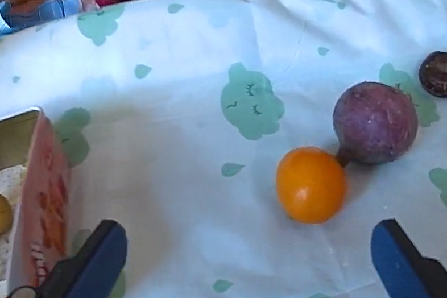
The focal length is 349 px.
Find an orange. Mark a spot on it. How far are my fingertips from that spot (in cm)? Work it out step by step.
Where the fingertips would meet: pixel (246, 220), depth ≈ 13.1 cm
Orange: pixel (311, 185), depth ≈ 16.0 cm
Ahead = object depth - fingertip depth = 16.0 - 13.1 = 2.9 cm
Right of the fingertips ≈ 3.0 cm
Down from the fingertips ≈ -0.9 cm
Distance = √(ahead² + right² + down²) = √(2.9² + 3.0² + (-0.9)²) = 4.3 cm
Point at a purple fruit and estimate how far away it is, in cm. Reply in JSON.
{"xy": [374, 122], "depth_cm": 17.5}
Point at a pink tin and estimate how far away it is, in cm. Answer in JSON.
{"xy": [41, 196], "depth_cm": 15.9}
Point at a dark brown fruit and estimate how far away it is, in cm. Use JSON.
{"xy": [441, 74], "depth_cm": 24.4}
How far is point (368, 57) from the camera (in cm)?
26.6
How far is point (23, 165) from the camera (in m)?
0.222
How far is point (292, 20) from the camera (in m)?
0.273
